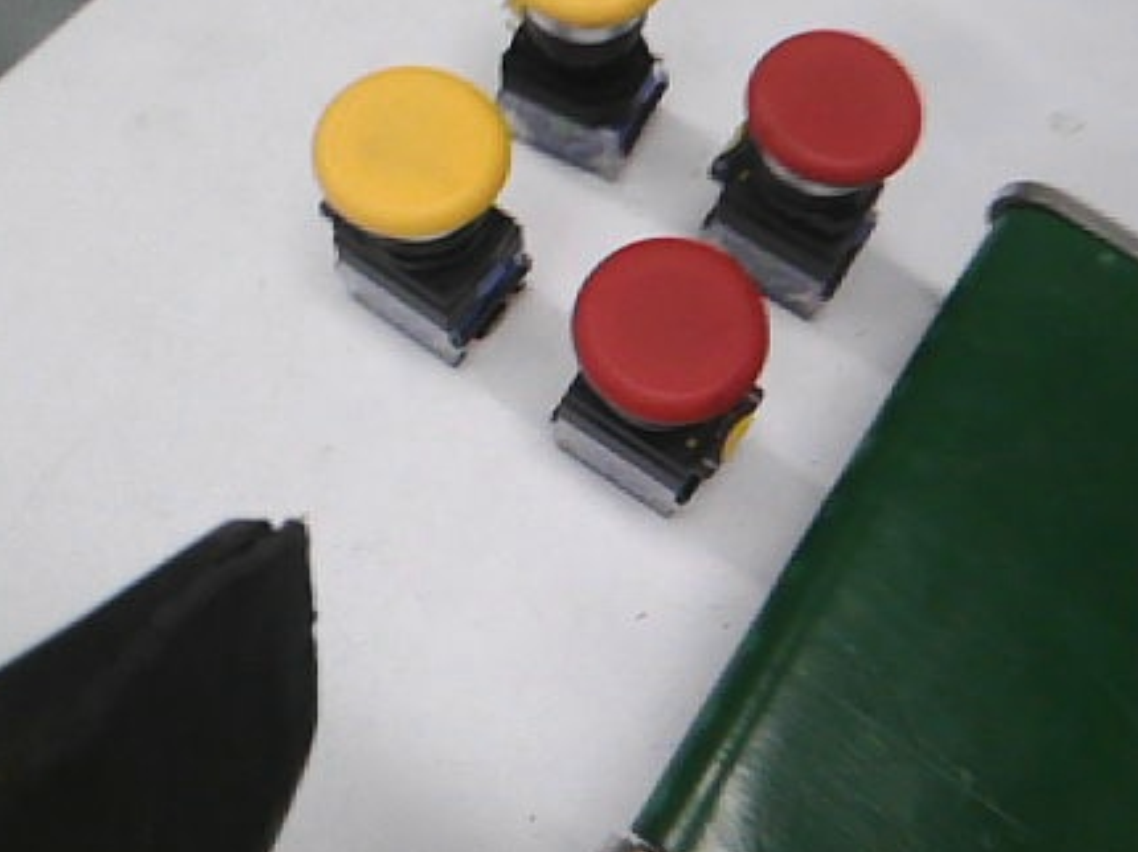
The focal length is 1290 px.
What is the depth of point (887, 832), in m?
0.222
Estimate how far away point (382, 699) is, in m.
0.284
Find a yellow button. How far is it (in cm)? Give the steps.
Pixel: (414, 144)
Opposite edges: (313, 153), (509, 153)
Apparent size = 509 - 313 = 196 px
Real size ≈ 3.7 cm
Depth = focal length × real size / apparent size = 1290 × 3.7 / 196 = 24.4 cm
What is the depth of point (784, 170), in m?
0.273
